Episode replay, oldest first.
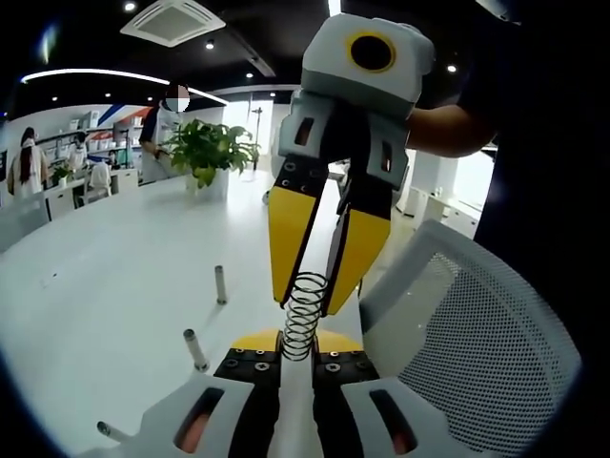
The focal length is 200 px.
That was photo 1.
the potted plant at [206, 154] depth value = 63.2 centimetres
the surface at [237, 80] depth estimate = 371.8 centimetres
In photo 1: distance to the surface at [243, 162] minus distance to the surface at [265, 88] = -322.2 centimetres
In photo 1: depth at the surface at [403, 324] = 22.1 centimetres
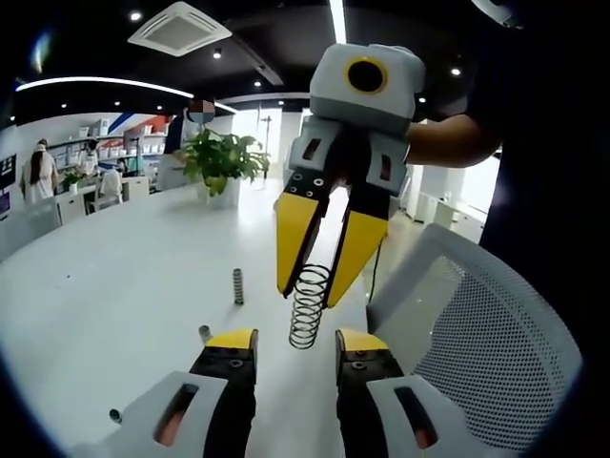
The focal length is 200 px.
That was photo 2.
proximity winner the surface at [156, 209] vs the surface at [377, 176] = The surface at [377, 176]
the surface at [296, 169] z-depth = 11.4 centimetres
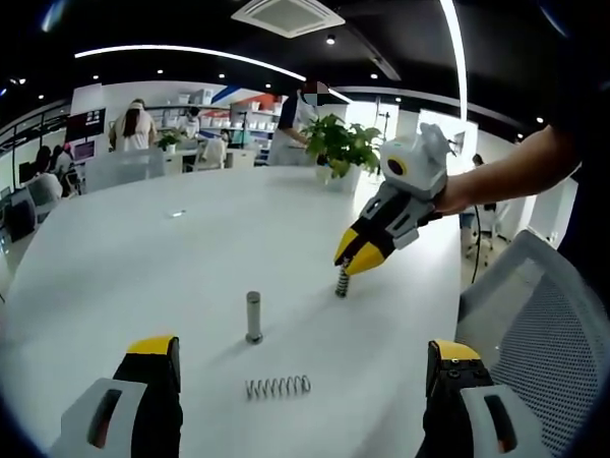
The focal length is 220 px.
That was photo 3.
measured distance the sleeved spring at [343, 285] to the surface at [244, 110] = 407.1 centimetres
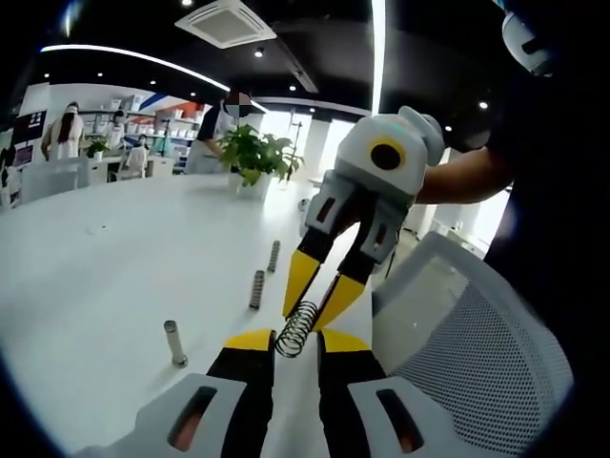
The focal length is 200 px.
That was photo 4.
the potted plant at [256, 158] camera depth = 77.7 centimetres
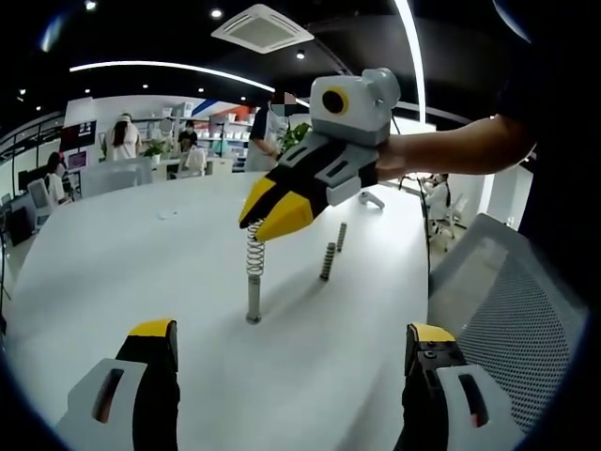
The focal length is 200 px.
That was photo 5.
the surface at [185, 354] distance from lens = 13.8 centimetres
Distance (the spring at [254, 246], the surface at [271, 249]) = 19.2 centimetres
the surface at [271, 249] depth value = 35.5 centimetres
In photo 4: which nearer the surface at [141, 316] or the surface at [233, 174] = The surface at [141, 316]
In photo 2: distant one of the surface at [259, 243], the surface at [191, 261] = The surface at [259, 243]
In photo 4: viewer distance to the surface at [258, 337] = 9.2 centimetres
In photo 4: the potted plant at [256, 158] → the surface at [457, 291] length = 80.6 centimetres
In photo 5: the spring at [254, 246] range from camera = 16.4 centimetres
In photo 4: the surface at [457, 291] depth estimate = 21.0 centimetres
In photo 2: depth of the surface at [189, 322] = 22.4 centimetres
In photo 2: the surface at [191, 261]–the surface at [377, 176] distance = 38.6 centimetres
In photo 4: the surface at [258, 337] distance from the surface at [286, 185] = 163.7 centimetres
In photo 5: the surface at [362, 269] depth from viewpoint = 32.7 centimetres
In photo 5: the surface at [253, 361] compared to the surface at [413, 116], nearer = The surface at [253, 361]
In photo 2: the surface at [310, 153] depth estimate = 12.0 centimetres
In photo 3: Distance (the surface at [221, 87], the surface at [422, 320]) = 560.1 centimetres
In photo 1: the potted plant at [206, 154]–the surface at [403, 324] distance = 75.5 centimetres
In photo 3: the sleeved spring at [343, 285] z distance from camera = 26.0 centimetres
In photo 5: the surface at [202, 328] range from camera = 17.3 centimetres
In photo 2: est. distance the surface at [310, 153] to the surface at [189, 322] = 25.1 centimetres
